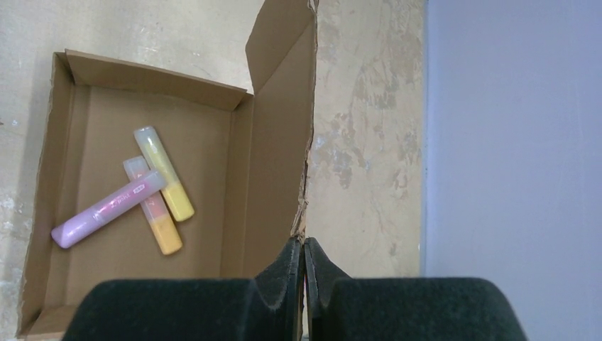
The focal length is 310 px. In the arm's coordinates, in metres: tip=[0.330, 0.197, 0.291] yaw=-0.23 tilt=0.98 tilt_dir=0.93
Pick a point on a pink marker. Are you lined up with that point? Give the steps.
Pink marker: pixel (78, 227)
Where the gripper would land if lowered vertically: (192, 204)
Gap right in the picture ≈ -0.114 m
Gap up in the picture ≈ -0.021 m
Picture right, in the arm's axes = (cos(yaw), sin(yaw)) = (cos(-0.23), sin(-0.23)) = (0.974, -0.228)
Picture up, in the arm's axes = (-sin(yaw), cos(yaw)) = (0.228, 0.974)
Move = gap right · picture right + gap up · picture up = -0.114 · (0.974, -0.228) + (-0.021) · (0.228, 0.974) = (-0.116, 0.006) m
Target = tip + move = (0.330, 0.197) + (-0.116, 0.006) = (0.214, 0.203) m
Distance to move = √((-0.116)² + 0.006²) = 0.116 m
Lined up (within 0.02 m)? 0.116 ≥ 0.02, so no
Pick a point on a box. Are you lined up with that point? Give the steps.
Box: pixel (235, 134)
Where the gripper would land if lowered vertically: (192, 204)
Gap right in the picture ≈ 0.051 m
Gap up in the picture ≈ 0.090 m
Picture right, in the arm's axes = (cos(yaw), sin(yaw)) = (cos(-0.23), sin(-0.23)) = (0.974, -0.228)
Picture up, in the arm's axes = (-sin(yaw), cos(yaw)) = (0.228, 0.974)
Move = gap right · picture right + gap up · picture up = 0.051 · (0.974, -0.228) + 0.090 · (0.228, 0.974) = (0.070, 0.076) m
Target = tip + move = (0.330, 0.197) + (0.070, 0.076) = (0.400, 0.273) m
Distance to move = √(0.070² + 0.076²) = 0.103 m
Lined up (within 0.02 m)? 0.103 ≥ 0.02, so no
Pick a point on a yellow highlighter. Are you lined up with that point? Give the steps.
Yellow highlighter: pixel (147, 138)
Where the gripper would land if lowered vertically: (192, 204)
Gap right in the picture ≈ -0.052 m
Gap up in the picture ≈ 0.078 m
Picture right, in the arm's axes = (cos(yaw), sin(yaw)) = (cos(-0.23), sin(-0.23)) = (0.974, -0.228)
Picture up, in the arm's axes = (-sin(yaw), cos(yaw)) = (0.228, 0.974)
Move = gap right · picture right + gap up · picture up = -0.052 · (0.974, -0.228) + 0.078 · (0.228, 0.974) = (-0.033, 0.088) m
Target = tip + move = (0.330, 0.197) + (-0.033, 0.088) = (0.297, 0.285) m
Distance to move = √((-0.033)² + 0.088²) = 0.094 m
Lined up (within 0.02 m)? 0.094 ≥ 0.02, so no
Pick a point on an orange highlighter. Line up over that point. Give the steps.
Orange highlighter: pixel (134, 165)
Where the gripper would land if lowered vertically: (192, 204)
Gap right in the picture ≈ -0.065 m
Gap up in the picture ≈ 0.046 m
Picture right, in the arm's axes = (cos(yaw), sin(yaw)) = (cos(-0.23), sin(-0.23)) = (0.974, -0.228)
Picture up, in the arm's axes = (-sin(yaw), cos(yaw)) = (0.228, 0.974)
Move = gap right · picture right + gap up · picture up = -0.065 · (0.974, -0.228) + 0.046 · (0.228, 0.974) = (-0.053, 0.060) m
Target = tip + move = (0.330, 0.197) + (-0.053, 0.060) = (0.277, 0.257) m
Distance to move = √((-0.053)² + 0.060²) = 0.080 m
Lined up before the move (within 0.02 m)? 0.080 ≥ 0.02, so no
